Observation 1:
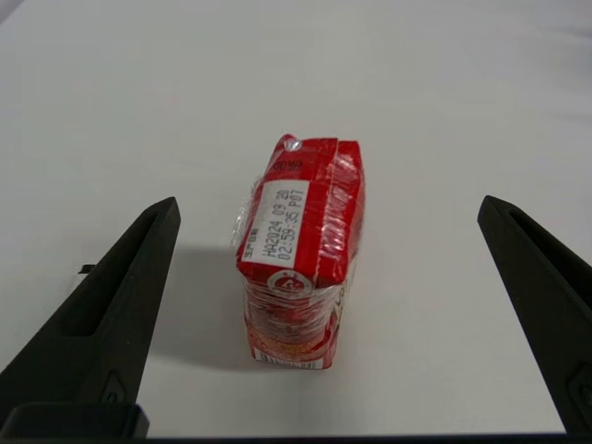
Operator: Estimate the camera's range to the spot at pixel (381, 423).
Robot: around 153 millimetres
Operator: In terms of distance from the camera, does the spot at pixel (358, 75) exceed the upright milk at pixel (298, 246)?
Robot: yes
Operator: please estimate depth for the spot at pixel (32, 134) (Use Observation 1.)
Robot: around 239 millimetres
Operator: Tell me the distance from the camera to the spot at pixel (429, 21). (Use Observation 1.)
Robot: around 319 millimetres
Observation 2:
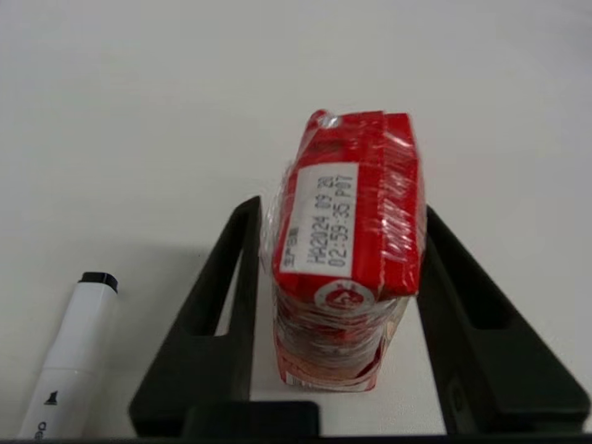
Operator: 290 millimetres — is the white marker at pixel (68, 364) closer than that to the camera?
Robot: yes
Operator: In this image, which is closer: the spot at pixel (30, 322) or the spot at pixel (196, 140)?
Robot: the spot at pixel (30, 322)
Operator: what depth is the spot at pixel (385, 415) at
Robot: around 135 millimetres
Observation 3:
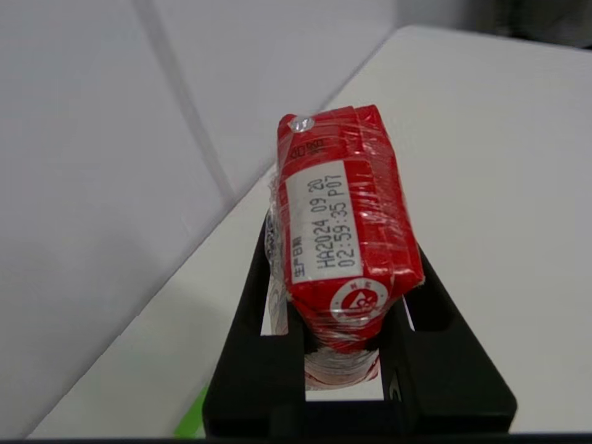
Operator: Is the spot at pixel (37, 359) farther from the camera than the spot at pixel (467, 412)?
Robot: yes
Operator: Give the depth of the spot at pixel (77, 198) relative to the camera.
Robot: around 297 millimetres
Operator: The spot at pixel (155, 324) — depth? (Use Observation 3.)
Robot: around 366 millimetres
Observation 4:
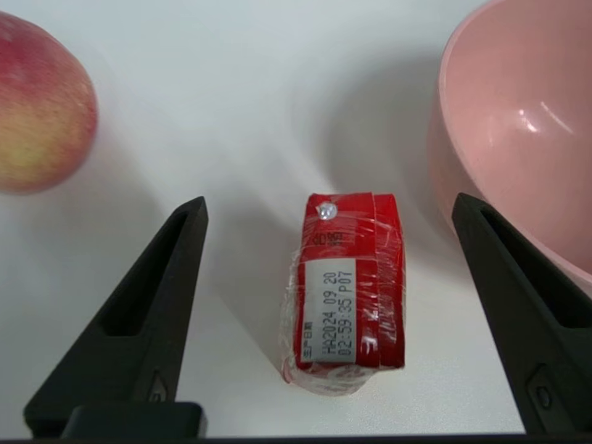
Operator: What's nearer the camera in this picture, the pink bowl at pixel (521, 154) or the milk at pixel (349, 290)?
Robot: the milk
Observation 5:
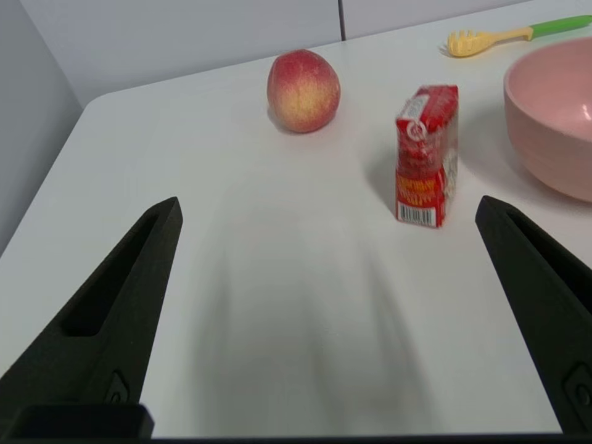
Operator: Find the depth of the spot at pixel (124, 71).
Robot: around 566 millimetres
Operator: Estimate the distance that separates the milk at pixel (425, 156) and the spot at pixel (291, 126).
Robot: around 176 millimetres
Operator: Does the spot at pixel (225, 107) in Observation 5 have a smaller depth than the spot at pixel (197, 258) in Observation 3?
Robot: no
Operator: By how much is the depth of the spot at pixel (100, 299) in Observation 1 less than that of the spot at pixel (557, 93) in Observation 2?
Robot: 154 millimetres
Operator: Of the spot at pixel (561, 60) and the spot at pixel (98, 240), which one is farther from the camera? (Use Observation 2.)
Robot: the spot at pixel (561, 60)
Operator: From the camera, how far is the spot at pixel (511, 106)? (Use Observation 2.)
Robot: around 230 millimetres
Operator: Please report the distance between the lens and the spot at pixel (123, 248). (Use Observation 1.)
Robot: around 95 millimetres
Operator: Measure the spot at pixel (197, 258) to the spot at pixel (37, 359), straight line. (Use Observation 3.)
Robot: around 156 millimetres
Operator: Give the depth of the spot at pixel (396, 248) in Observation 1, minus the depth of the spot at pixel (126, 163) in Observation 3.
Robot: -123 millimetres
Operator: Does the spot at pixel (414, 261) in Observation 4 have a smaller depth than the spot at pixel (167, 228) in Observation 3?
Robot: yes
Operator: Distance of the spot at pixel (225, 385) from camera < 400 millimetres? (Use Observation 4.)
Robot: yes
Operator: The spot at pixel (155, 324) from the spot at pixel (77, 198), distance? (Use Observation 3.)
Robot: around 135 millimetres
